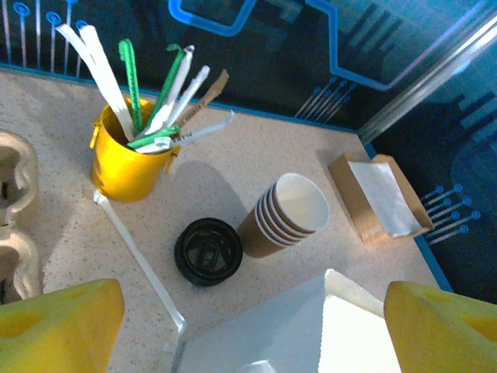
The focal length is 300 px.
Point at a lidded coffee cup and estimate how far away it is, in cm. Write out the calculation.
Location: (207, 250)
Endpoints: (184, 276), (232, 228)
Size in pixels = √((232 - 184)² + (276 - 228)²) = 68 px
Actual size ≈ 9.4 cm
Distance from the camera = focal length · actual size / size in pixels = 300 · 9.4 / 68 = 41.5 cm
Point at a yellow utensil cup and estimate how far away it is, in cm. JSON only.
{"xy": [124, 163], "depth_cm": 36.2}
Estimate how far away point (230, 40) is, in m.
0.548
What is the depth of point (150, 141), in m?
0.315
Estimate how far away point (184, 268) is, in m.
0.390
